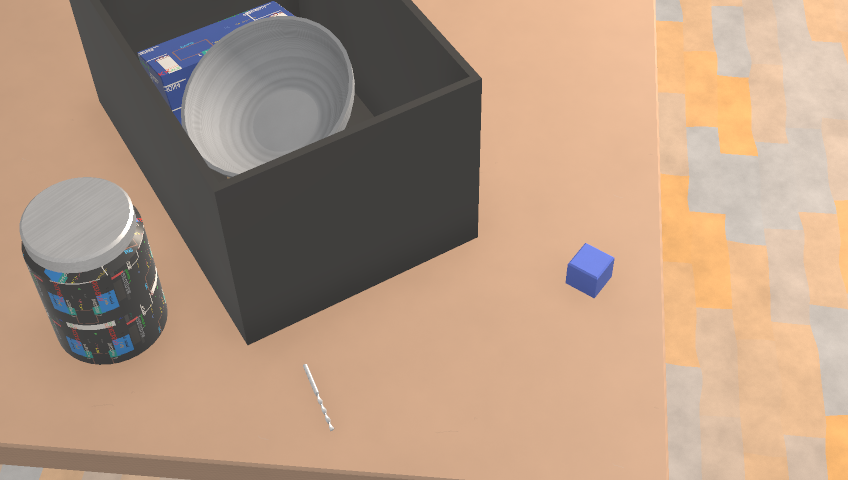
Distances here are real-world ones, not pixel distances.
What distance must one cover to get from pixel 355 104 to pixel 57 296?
0.336 meters

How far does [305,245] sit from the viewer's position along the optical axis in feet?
2.892

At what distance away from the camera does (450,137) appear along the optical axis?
0.884 m

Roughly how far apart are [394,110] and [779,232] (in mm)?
1354

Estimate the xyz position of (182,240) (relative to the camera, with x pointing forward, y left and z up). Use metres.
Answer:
(0.992, 0.190, 0.000)

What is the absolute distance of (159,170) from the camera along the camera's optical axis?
3.134 ft

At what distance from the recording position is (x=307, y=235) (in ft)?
2.871

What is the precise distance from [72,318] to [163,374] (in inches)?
3.21

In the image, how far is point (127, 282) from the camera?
2.818 ft

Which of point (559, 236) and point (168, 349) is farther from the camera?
point (559, 236)

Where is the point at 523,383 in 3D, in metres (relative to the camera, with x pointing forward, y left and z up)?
(0.902, -0.071, -0.103)

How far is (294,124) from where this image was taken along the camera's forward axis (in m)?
0.970

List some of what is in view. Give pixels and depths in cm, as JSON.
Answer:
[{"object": "jar", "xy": [93, 270], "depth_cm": 83.7}, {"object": "block", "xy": [589, 270], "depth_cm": 93.4}]

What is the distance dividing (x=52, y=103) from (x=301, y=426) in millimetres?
403

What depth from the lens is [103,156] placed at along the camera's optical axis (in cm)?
105.1

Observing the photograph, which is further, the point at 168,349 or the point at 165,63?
the point at 165,63

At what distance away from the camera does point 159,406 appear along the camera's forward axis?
0.895 meters
